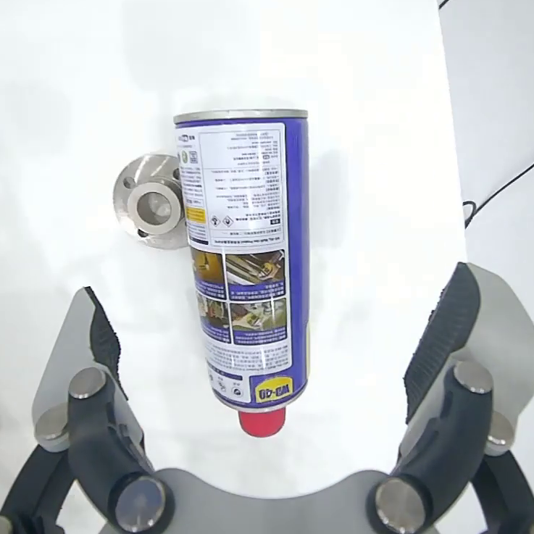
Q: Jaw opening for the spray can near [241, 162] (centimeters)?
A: 5.7 centimeters
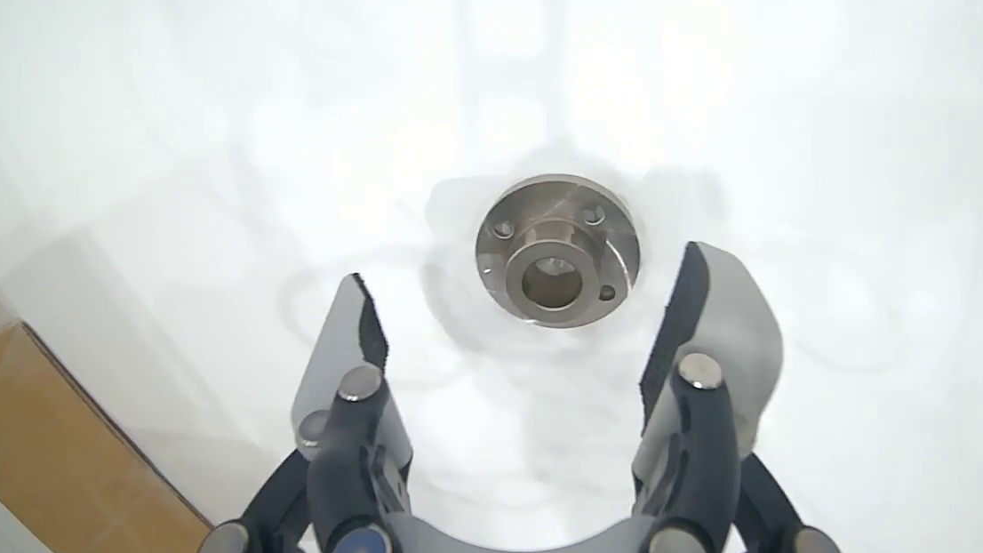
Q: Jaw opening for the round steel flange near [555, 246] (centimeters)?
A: 5.2 centimeters
